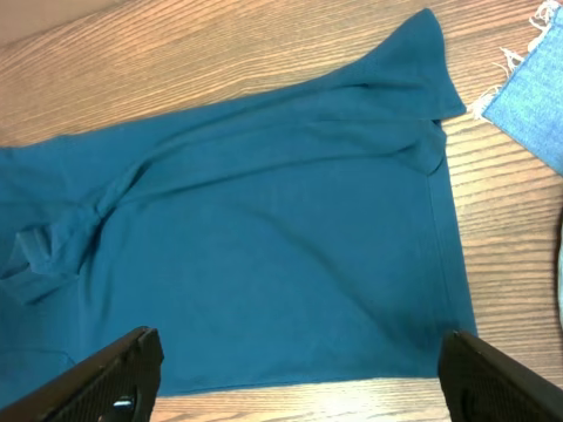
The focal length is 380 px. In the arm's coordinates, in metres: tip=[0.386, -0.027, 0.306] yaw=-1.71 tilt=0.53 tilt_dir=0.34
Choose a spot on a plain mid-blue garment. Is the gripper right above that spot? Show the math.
Plain mid-blue garment: pixel (236, 223)
Spot straight below the gripper: (379, 253)
Gap right in the picture ≈ -0.165 m
Gap up in the picture ≈ 0.030 m
Picture right, in the arm's axes = (cos(yaw), sin(yaw)) = (cos(-1.71), sin(-1.71)) = (-0.139, -0.990)
Picture up, in the arm's axes = (-sin(yaw), cos(yaw)) = (0.990, -0.139)
Move = gap right × picture right + gap up × picture up = -0.165 × (-0.139, -0.990) + 0.030 × (0.990, -0.139) = (0.053, 0.159) m
Goal = tip + move = (0.386, -0.027) + (0.053, 0.159) = (0.439, 0.132) m
Length of the move = √(0.053² + 0.159²) = 0.168 m
Lined up (within 0.02 m)? 0.168 ≥ 0.02, so no
